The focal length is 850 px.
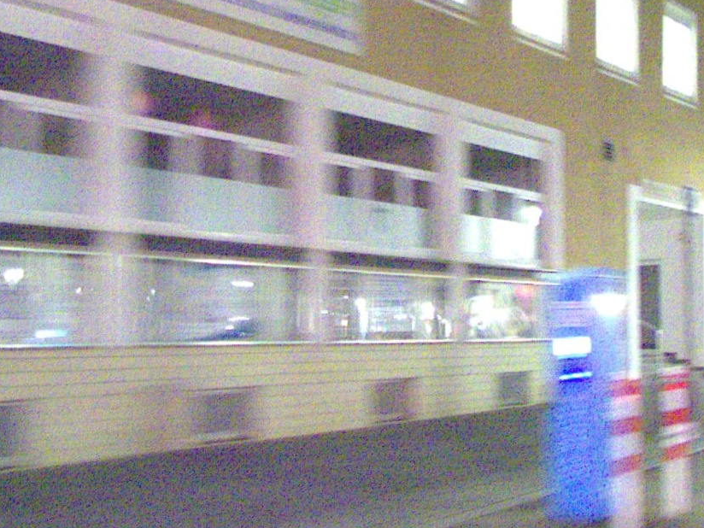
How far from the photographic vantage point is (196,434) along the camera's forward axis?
9088 millimetres

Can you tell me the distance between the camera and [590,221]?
15757 mm

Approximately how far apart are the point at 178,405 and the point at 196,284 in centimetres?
134

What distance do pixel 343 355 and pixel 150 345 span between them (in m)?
2.96

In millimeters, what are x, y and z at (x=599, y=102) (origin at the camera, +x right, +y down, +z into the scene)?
(4292, -2726, 16215)

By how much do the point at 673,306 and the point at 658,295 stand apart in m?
3.23

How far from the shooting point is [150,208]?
9013 mm

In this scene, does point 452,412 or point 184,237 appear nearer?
point 184,237

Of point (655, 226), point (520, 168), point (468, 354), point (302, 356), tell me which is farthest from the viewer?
point (655, 226)

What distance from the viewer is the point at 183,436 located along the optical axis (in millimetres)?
8957

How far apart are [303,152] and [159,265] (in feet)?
8.33

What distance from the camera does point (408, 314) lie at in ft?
39.5

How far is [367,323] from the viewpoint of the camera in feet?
36.7

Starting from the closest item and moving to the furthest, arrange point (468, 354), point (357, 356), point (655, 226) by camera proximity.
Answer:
point (357, 356) → point (468, 354) → point (655, 226)

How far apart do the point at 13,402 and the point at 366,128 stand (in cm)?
715

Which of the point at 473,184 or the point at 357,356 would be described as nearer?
the point at 357,356

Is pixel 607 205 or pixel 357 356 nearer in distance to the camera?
pixel 357 356

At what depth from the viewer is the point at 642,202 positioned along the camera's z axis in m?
17.2

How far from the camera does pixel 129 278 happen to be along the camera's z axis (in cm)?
854

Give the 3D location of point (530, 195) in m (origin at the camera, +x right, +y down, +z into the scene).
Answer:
(2.86, -1.07, 14.79)

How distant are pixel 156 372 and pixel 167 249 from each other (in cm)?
126

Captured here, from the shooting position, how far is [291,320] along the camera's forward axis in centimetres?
1042

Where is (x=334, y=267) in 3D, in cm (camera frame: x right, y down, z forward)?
(-24, 5, 1095)
